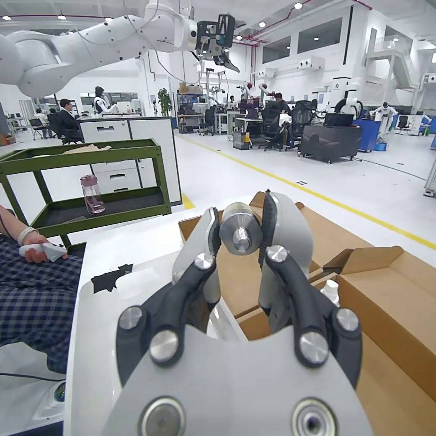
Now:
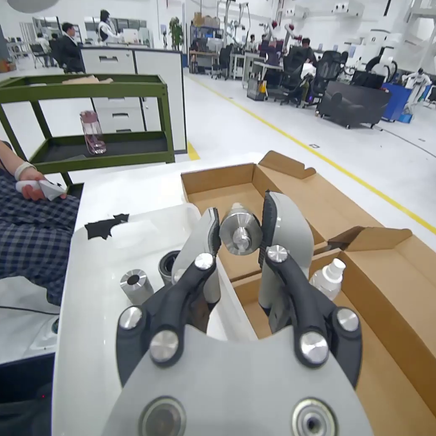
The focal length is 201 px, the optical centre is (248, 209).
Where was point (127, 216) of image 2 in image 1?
[130, 266]
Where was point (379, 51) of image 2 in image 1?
[344, 95]
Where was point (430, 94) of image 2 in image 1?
[399, 122]
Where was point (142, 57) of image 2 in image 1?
[136, 124]
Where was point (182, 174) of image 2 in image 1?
[179, 222]
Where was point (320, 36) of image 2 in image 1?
[290, 89]
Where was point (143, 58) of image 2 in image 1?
[137, 125]
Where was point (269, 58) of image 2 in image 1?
[249, 113]
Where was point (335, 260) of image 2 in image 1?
[329, 281]
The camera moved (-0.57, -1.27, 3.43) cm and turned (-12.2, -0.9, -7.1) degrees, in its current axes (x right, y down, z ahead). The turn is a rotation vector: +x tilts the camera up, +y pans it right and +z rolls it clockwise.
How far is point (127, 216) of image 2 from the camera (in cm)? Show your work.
Match in image 1: (130, 266)
Lens distortion: small
Corrected for the turn = (130, 266) rotated by (12.2, 0.9, 7.1) degrees = (134, 207)
Shift in y = 207 − 216 = -9 px, too small to triangulate
Depth by eye ≈ 33.4 cm
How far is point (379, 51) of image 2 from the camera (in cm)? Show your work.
Match in image 1: (344, 95)
Lens distortion: too large to triangulate
Depth by eye ≈ 299.1 cm
